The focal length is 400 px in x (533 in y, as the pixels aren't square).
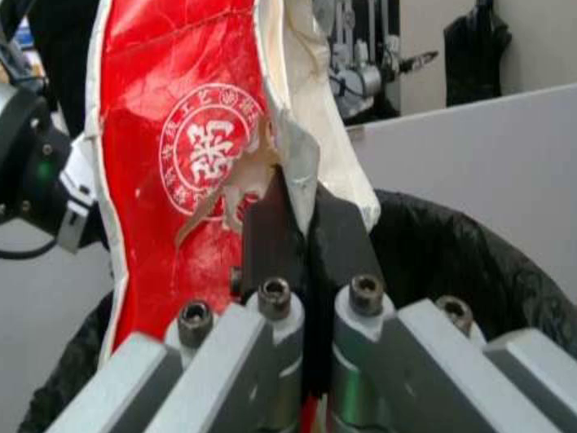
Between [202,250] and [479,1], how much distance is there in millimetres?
1641

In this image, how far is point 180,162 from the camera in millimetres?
159

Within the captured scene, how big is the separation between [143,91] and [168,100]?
0.013 metres

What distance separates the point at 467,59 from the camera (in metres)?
1.572

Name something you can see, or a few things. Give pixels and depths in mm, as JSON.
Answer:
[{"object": "packet", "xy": [193, 138], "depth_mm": 159}]

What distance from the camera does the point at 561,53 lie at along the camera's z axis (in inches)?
49.26

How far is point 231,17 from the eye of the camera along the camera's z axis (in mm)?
168

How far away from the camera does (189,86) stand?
0.542 feet

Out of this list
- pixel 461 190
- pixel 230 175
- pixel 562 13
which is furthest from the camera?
pixel 562 13

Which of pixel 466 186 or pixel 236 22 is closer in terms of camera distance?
pixel 236 22

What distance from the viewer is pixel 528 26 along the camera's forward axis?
1341mm

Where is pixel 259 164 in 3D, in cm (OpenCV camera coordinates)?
(-1.1, -1.5, 15.5)

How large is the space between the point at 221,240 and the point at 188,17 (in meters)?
0.078

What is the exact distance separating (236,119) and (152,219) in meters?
0.047

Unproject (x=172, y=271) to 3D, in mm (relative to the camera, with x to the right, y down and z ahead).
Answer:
(-47, 16, 157)

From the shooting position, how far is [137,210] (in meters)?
0.164

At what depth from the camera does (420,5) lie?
6.018 feet

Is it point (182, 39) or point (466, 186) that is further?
point (466, 186)
